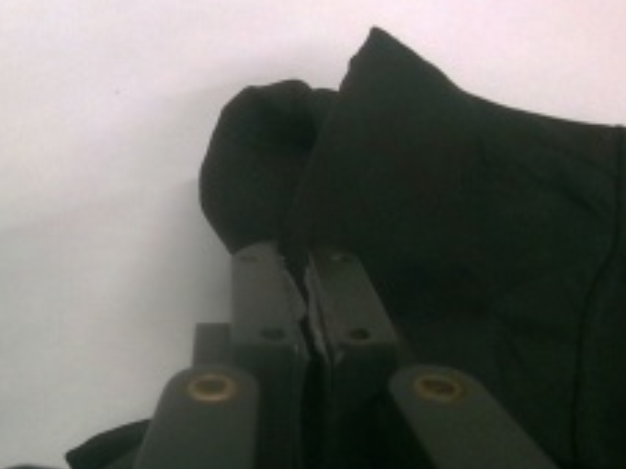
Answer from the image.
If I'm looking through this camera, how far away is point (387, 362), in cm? Somewhere near 8.1 cm.
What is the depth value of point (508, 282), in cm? Looks like 19.1 cm.
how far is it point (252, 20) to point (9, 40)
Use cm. They're about 7.8 cm apart.
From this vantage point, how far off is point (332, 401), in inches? 3.2 in.
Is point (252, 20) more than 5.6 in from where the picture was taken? yes
